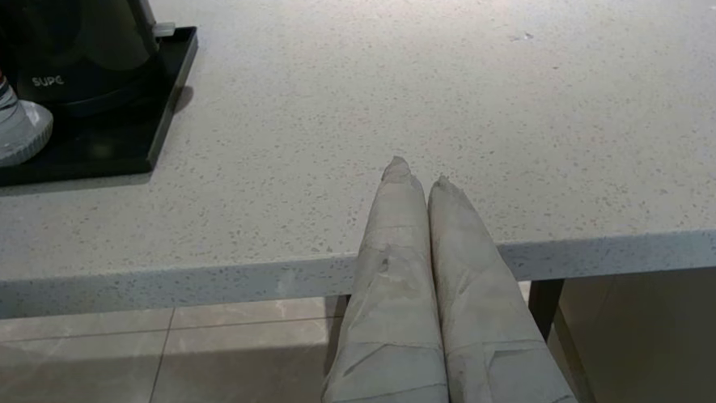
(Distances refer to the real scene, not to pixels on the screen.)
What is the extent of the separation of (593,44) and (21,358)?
4.814ft

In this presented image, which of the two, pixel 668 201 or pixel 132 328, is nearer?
pixel 668 201

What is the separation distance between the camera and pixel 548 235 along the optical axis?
1.044 ft

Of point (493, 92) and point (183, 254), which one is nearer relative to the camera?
point (183, 254)

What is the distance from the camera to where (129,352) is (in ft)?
4.346

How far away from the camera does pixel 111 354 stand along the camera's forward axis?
4.341 ft

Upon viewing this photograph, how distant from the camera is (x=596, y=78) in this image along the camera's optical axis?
0.462m

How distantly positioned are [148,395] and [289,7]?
100.7cm

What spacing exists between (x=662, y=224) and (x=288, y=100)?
31.3 cm

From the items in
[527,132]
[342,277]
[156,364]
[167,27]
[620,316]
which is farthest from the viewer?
[156,364]

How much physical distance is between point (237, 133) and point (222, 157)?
0.032 metres

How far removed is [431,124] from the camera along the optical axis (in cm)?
42.4

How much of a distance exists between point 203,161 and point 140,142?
0.211 feet

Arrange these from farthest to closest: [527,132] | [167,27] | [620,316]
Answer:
[620,316] → [167,27] → [527,132]

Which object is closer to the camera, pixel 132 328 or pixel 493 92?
pixel 493 92

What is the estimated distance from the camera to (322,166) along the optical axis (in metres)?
0.393

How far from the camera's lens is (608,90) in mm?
444

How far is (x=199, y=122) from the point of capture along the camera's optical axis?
17.81 inches

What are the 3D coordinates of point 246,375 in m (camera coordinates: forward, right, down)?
(1.255, -0.273, 0.426)

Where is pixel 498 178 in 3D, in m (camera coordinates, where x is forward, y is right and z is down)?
(0.366, 0.100, -0.016)

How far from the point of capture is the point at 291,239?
0.335 m

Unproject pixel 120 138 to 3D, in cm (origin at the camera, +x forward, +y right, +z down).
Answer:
(43.9, -19.6, -5.1)

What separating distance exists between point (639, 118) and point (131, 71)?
0.430 metres
